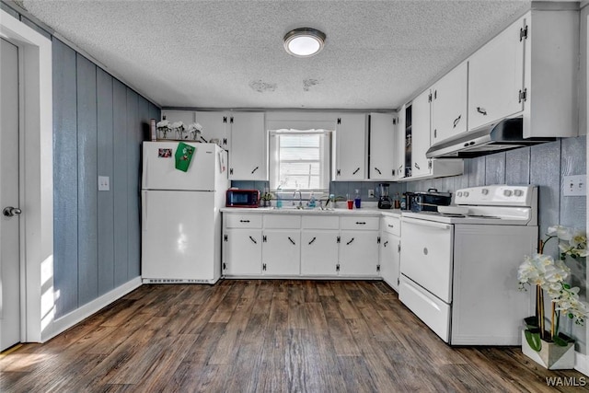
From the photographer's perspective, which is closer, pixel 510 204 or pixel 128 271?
pixel 510 204

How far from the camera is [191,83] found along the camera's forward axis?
2852mm

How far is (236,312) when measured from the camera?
239 centimetres

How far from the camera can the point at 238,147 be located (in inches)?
144

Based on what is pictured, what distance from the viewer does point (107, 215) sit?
256 cm

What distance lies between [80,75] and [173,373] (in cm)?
233

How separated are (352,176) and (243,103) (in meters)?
1.69

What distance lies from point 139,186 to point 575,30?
3.82 meters

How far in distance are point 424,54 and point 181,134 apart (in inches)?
104

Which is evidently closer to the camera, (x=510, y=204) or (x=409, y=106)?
(x=510, y=204)

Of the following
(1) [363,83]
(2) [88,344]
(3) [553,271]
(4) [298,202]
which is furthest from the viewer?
(4) [298,202]

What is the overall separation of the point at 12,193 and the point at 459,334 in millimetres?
3122

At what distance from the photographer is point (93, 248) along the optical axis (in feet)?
7.79

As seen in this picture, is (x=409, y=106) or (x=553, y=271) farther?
(x=409, y=106)

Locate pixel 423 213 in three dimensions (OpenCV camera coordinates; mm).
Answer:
(1111, 142, 2377)

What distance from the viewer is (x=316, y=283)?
3.19 meters

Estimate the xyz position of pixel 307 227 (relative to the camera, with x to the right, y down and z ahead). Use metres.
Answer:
(0.16, 0.37, 3.28)

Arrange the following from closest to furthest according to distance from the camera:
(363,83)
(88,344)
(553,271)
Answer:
1. (553,271)
2. (88,344)
3. (363,83)

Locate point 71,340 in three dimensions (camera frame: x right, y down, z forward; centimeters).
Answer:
(-155, 100, 193)

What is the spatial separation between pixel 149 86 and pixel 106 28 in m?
1.07

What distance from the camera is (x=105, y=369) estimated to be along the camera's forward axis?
1599 millimetres

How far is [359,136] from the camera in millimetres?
3648

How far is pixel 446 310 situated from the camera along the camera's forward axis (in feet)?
6.21
